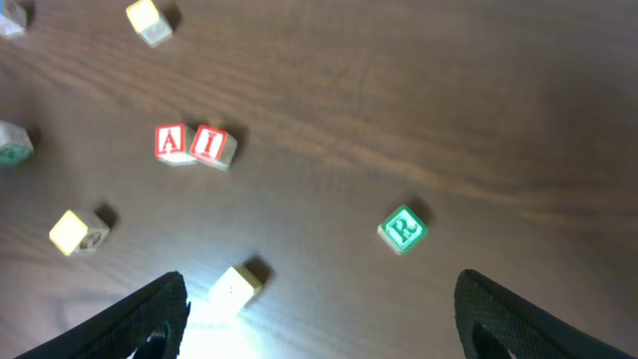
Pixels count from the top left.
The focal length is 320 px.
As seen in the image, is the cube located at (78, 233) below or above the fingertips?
Above.
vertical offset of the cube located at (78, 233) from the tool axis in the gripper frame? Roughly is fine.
Down: 4 inches.
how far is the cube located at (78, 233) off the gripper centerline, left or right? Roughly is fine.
Left: 9 inches.
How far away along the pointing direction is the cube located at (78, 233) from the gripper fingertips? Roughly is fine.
7 inches.
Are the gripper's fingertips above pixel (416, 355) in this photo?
Yes.
